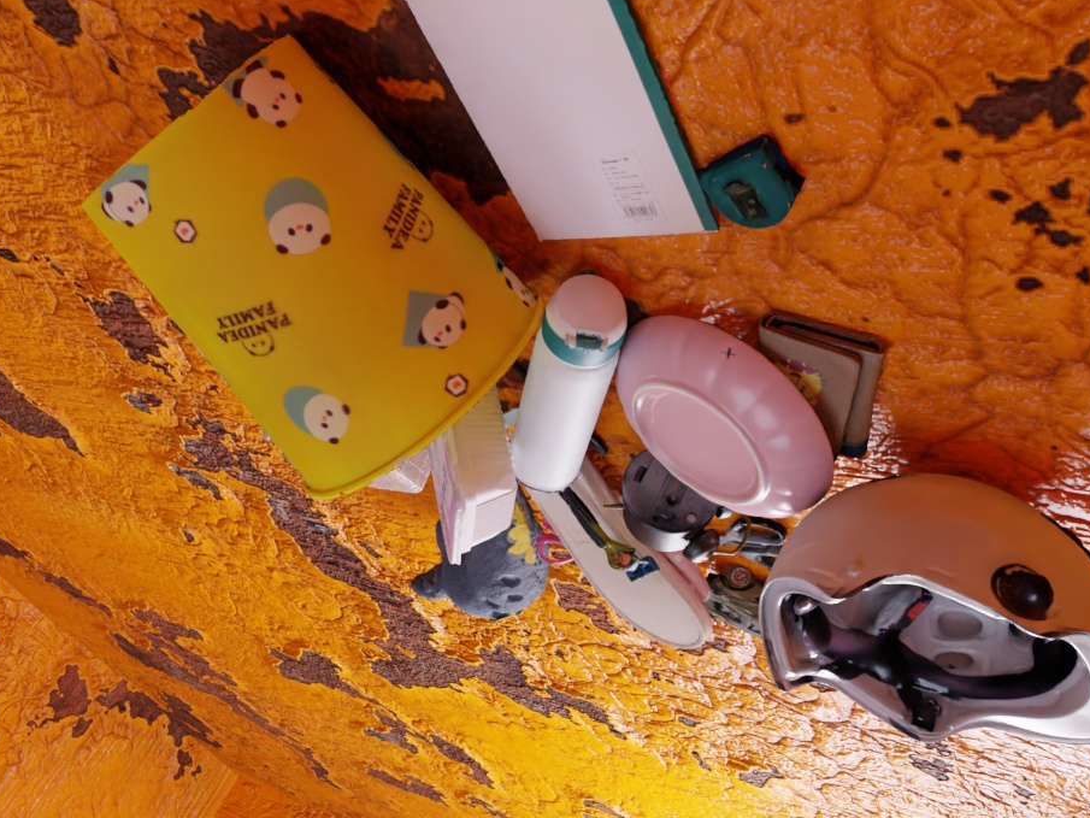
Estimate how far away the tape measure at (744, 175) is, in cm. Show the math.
Opposite edges: (726, 153), (778, 223)
Actual size ≈ 5.3 cm
Apparent size = √((778 - 726)² + (223 - 153)²) = 87 px
Focal length ≈ 1110 px
Distance = focal length · actual size / apparent size = 1110 · 5.3 / 87 = 67.6 cm
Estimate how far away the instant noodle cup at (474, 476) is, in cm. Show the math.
Opposite edges: (493, 387), (452, 564)
Actual size ≈ 15.8 cm
Apparent size = √((493 - 452)² + (564 - 387)²) = 182 px
Distance = focal length · actual size / apparent size = 1110 · 15.8 / 182 = 96.4 cm
